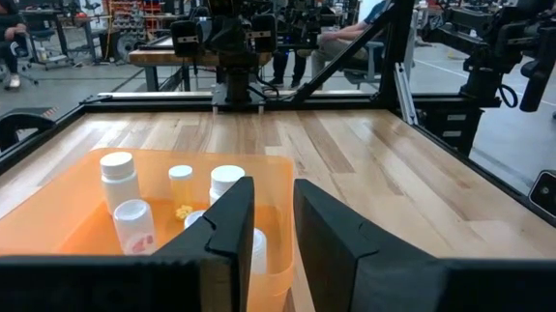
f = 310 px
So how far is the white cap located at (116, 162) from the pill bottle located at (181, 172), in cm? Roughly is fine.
Around 8 centimeters, point to point.

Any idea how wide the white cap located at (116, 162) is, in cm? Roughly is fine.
Around 4 centimeters, I'd say.

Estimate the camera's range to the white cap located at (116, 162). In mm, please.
It's about 361 millimeters away.

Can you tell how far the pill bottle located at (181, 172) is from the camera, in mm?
Approximately 358 millimeters.

